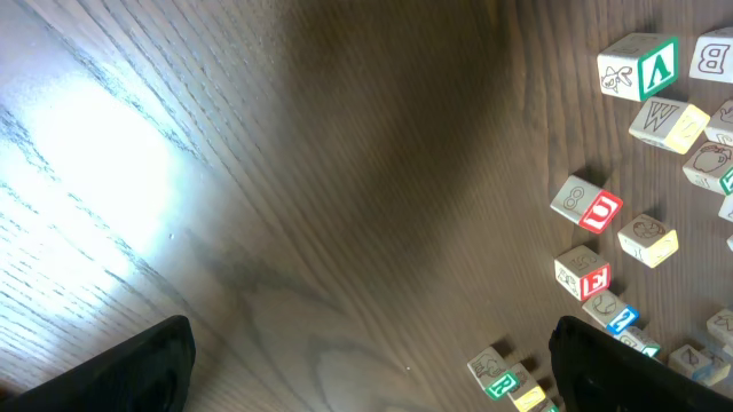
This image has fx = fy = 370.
**Question:** From the wrist camera's point of view, how high or low is the block at (637, 63) relative to the gripper's aim (cm)?
**Answer:** Offset is 5.2 cm up.

**Question:** How far ahead along the tool axis is the block at (637, 63) from the TCP (cm)?
**Answer:** About 17.1 cm.

**Question:** How far must the arm move sideways so the gripper is aligned with the block at (637, 63) (cm)?
**Answer:** 16.5 cm to the right, roughly.

